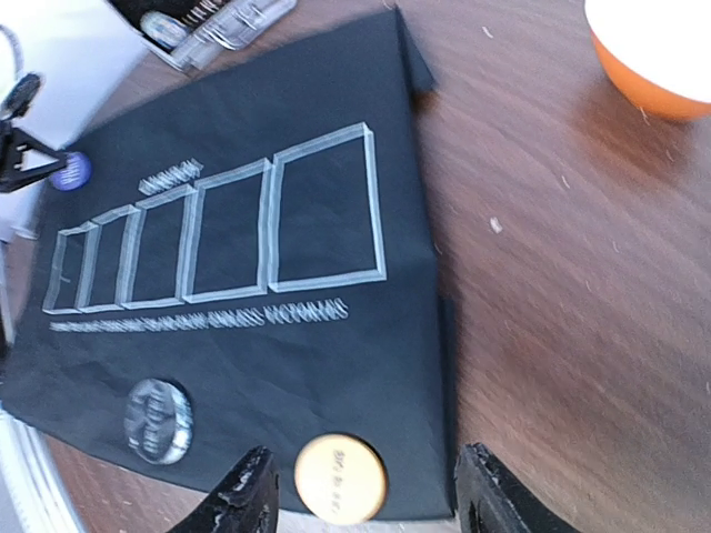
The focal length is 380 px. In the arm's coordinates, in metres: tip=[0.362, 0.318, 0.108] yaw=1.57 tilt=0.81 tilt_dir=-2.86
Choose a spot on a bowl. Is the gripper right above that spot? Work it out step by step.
Bowl: at (652, 43)
Going straight down, the gripper lands at: (417, 435)
Error right in the picture ≈ 0.199 m
Error up in the picture ≈ 0.228 m
Picture right, in the arm's axes = (cos(yaw), sin(yaw)) = (cos(1.57), sin(1.57)) = (0.001, 1.000)
Picture up, in the arm's axes = (-sin(yaw), cos(yaw)) = (-1.000, 0.001)
Move = error right * picture right + error up * picture up = 0.199 * (0.001, 1.000) + 0.228 * (-1.000, 0.001) = (-0.228, 0.199) m
Target = tip + move = (0.362, 0.318) + (-0.228, 0.199) = (0.134, 0.517) m
Distance to move = sqrt((-0.228)^2 + 0.199^2) = 0.303 m
Lined up (within 0.02 m)? 0.303 >= 0.02, so no
